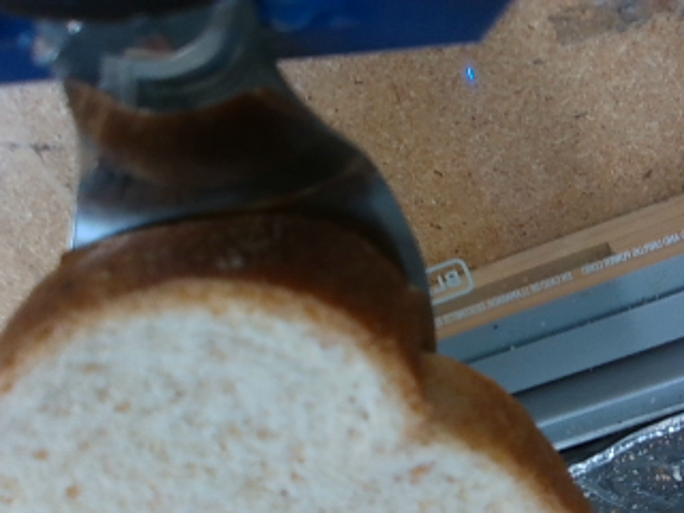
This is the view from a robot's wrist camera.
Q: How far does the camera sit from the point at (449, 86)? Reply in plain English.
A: About 22.5 cm from the camera.
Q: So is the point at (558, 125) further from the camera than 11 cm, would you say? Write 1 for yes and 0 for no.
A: 1
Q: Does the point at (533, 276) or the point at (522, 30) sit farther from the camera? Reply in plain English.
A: Probably the point at (522, 30).
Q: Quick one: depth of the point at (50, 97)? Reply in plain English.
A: Estimated at 23.0 cm.
